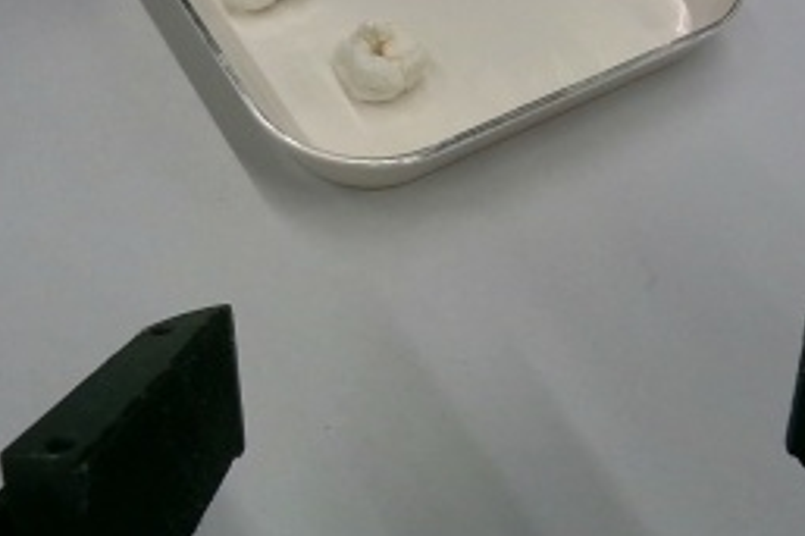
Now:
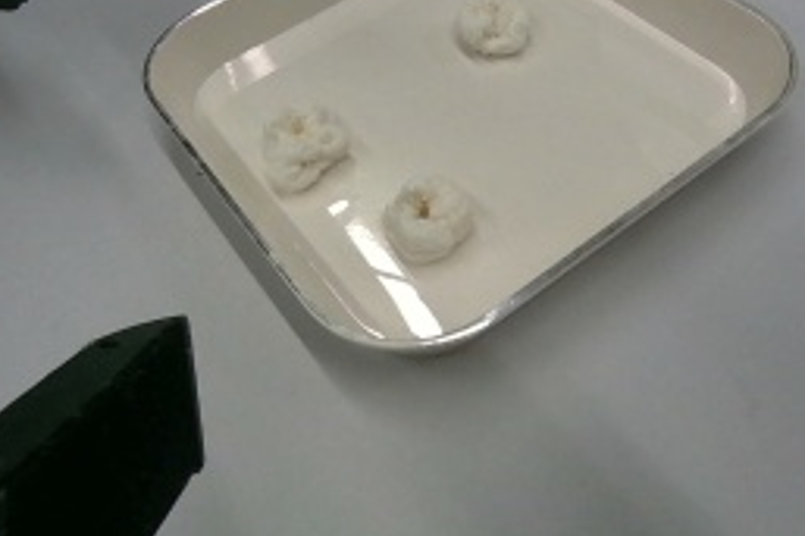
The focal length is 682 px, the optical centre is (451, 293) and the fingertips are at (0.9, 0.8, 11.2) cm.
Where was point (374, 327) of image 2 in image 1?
[311, 149]
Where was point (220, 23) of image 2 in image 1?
out of view
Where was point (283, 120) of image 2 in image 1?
out of view
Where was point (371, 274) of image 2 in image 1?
[314, 100]
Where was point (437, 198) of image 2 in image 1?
[395, 40]
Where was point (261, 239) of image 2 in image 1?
[211, 39]
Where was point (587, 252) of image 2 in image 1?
[529, 112]
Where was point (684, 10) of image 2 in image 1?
out of view
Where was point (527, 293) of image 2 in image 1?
[466, 137]
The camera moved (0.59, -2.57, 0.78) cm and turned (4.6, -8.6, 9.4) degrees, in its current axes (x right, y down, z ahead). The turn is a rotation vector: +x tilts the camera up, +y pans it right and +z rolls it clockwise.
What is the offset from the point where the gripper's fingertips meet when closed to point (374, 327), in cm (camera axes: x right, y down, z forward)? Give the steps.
Same point in image 1: (311, 149)
Lens distortion: small
Corrected for the turn = (311, 149) rotated by (-4.6, 8.6, -9.4) degrees = (400, 223)
Disparity in y = 223 - 327 = -104 px
Pixels from centre = 223 - 293 = -70 px
Depth = (focal length * move down - pixels from centre * move ahead) / disparity = (682 * (-2.57) - (-70) * 0.78) / (-104) = (-1752.74 - (-54.6)) / (-104) = -1698.14 / (-104) = 16.3 cm
Right of the camera = (x - centre x) * depth / focal length = (374 - 451) * 16.3 / 682 = -1.8 cm
Down from the camera = (y - centre y) * depth / focal length = (327 - 293) * 16.3 / 682 = 0.8 cm
Offset = (right, down, depth) - fingertips = (-1.8, 0.8, 16.3) - (0.9, 0.8, 11.2) = (-2.7, 0.0, 5.1) cm
If I closed now, would that point be between the fingertips? no
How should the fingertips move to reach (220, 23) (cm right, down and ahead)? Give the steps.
Same point in image 1: out of view, so can't triangulate
Depth ~ 21.9 cm
Right of the camera = (x - centre x) * depth / focal length = (220 - 451) * 21.9 / 682 = -7.4 cm
Down from the camera = (y - centre y) * depth / focal length = (23 - 293) * 21.9 / 682 = -8.7 cm
Offset = (right, down, depth) - fingertips = (-7.4, -8.7, 21.9) - (0.9, 0.8, 11.2) = (-8.3, -9.5, 10.7) cm
If I closed now, would that point be between the fingertips? no
